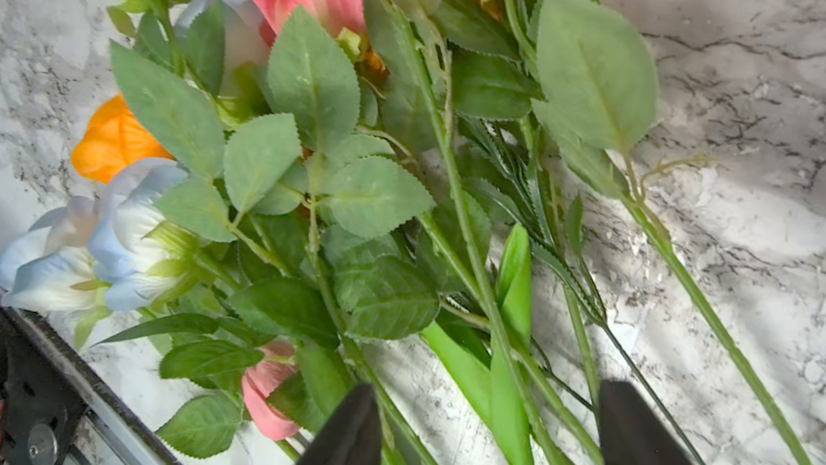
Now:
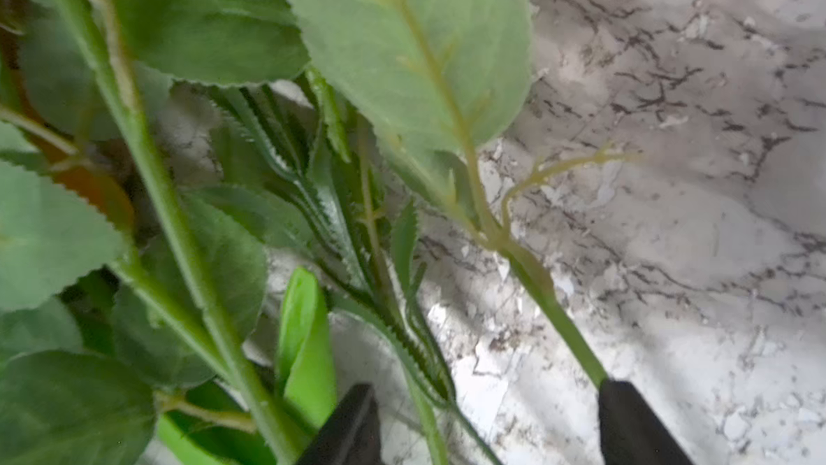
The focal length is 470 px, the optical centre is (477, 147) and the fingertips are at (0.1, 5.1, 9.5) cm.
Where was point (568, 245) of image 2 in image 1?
[680, 232]
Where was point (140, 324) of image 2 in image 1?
[429, 252]
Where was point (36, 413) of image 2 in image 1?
[390, 283]
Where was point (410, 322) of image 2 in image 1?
[578, 266]
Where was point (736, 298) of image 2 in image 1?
[805, 272]
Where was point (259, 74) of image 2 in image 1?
[507, 115]
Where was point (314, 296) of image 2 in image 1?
[525, 243]
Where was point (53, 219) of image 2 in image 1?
[403, 185]
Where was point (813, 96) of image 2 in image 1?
out of view
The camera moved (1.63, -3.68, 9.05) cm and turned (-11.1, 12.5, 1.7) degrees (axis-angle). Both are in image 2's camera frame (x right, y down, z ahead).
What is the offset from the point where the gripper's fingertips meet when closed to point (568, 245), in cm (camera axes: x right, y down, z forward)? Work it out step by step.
In image 1: (680, 232)
Lens distortion: small
With the camera's turn undone = (680, 232) rotated by (11.1, -12.5, -1.7) degrees = (566, 133)
Shift in y = 133 - 245 = -112 px
Pixels from centre = 133 - 147 = -14 px
Depth = (focal length × move down - pixels from centre × move ahead) / shift = (470 × (-3.68) - (-14) × 9.05) / (-112) = (-1729.6 - (-126.7)) / (-112) = -1602.9 / (-112) = 14.3 cm
Right of the camera ≈ 2.8 cm
Down from the camera ≈ 2.8 cm
From the fingertips = (right, down, depth) - fingertips = (2.8, 2.8, 14.3) - (0.1, 5.1, 9.5) = (2.7, -2.3, 4.8) cm
Between the fingers? no
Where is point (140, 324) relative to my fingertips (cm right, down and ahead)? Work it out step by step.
In image 1: (429, 252)
Lens distortion: small
With the camera's turn undone = (429, 252) rotated by (11.1, -12.5, -1.7) degrees = (325, 165)
Shift in x = 325 - 140 = 185 px
Pixels from centre = 325 - 477 = -152 px
Depth = (focal length × move right - pixels from centre × move ahead) / shift = (470 × 1.63 - (-152) × 9.05) / 185 = (766.1 - (-1375.6)) / 185 = 2141.7 / 185 = 11.6 cm
Right of the camera ≈ -8.4 cm
Down from the camera ≈ 4.1 cm
From the fingertips = (right, down, depth) - fingertips = (-8.4, 4.1, 11.6) - (0.1, 5.1, 9.5) = (-8.5, -1.0, 2.1) cm
Between the fingers? no
